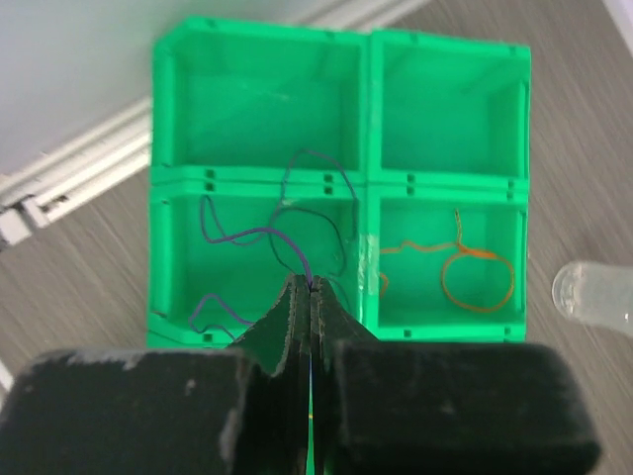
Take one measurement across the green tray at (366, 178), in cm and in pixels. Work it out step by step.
Real size ≈ 31.1 cm
Edge pixels: (151, 181), (529, 189)
Size in the image = √((529 − 151)² + (189 − 181)²) = 378 px
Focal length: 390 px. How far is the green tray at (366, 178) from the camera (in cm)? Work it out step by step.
Distance from the camera = focal length × real size ÷ size in the image = 390 × 31.1 ÷ 378 = 32.1 cm
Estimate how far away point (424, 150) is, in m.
0.387
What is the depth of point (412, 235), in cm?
38.4
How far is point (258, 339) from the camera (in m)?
0.086
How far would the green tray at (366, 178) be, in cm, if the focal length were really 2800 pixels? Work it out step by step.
Distance from the camera = focal length × real size ÷ size in the image = 2800 × 31.1 ÷ 378 = 230.4 cm
